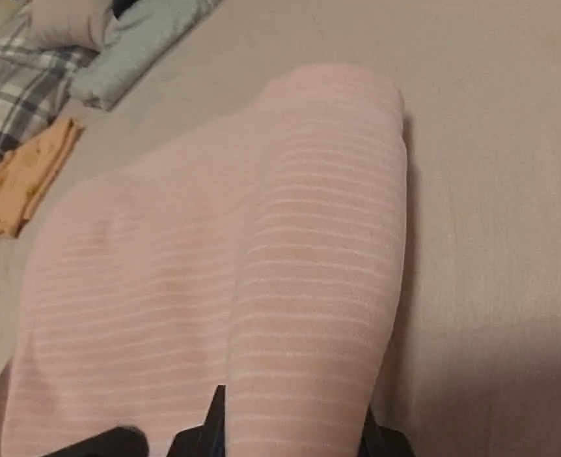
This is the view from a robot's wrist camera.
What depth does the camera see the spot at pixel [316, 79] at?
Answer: approx. 17.0 cm
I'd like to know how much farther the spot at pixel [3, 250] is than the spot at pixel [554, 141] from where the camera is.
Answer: approx. 34.0 cm
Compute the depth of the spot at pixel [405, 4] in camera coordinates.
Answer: approx. 25.5 cm
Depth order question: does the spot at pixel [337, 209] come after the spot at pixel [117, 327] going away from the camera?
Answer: no
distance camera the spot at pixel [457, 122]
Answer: approx. 16.6 cm
